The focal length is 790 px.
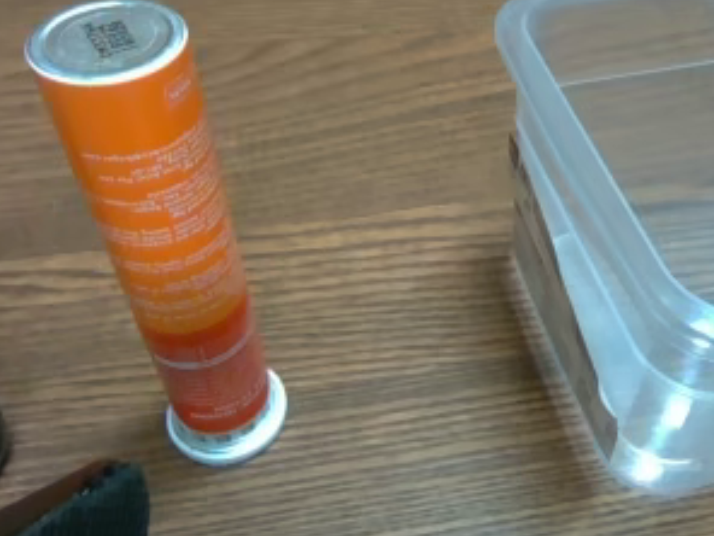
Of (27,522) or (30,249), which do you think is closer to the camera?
(27,522)

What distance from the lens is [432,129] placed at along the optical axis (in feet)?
1.101

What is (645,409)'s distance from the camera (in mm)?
191

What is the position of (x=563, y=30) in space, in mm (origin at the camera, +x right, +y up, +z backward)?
(62, 72, -228)

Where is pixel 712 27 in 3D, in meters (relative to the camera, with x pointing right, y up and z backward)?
(0.117, 0.079, -0.238)

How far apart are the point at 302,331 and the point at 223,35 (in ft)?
0.589

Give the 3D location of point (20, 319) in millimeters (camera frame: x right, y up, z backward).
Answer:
(-107, -16, -284)

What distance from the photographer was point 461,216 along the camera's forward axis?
0.302 m

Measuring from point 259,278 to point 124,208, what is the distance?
0.403 ft

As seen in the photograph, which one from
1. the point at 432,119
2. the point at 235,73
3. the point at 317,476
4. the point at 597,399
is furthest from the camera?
the point at 235,73

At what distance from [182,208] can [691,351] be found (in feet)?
0.359

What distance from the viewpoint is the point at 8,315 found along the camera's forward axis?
0.286m

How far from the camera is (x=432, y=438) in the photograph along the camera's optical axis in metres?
0.243

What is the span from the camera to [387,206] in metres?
0.308

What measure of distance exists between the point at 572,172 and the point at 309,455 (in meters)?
0.118

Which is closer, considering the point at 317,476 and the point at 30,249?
the point at 317,476

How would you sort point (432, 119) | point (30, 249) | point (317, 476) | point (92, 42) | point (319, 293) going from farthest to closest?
point (432, 119)
point (30, 249)
point (319, 293)
point (317, 476)
point (92, 42)

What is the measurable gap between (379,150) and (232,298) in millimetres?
147

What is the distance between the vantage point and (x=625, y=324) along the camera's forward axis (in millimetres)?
181

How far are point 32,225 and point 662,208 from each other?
23.6 cm

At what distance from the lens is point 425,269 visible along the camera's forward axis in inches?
11.30

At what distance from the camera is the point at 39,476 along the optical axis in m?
0.247

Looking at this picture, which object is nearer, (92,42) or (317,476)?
(92,42)
